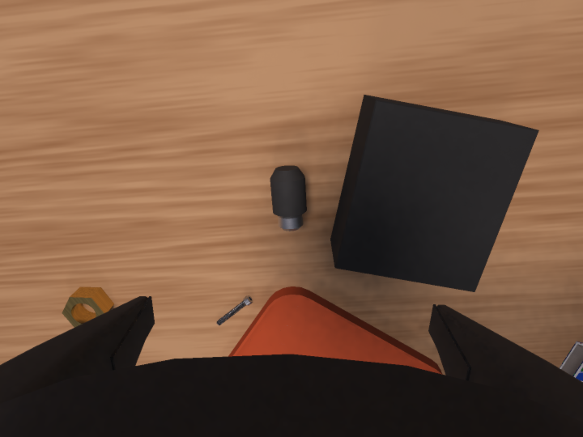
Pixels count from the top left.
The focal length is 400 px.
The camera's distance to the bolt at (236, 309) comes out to 339 mm.
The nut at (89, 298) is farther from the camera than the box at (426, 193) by 75 mm.
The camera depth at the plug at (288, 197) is 282 mm.
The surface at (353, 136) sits 291 mm from the camera.
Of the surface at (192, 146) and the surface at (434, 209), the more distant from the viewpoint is the surface at (192, 146).
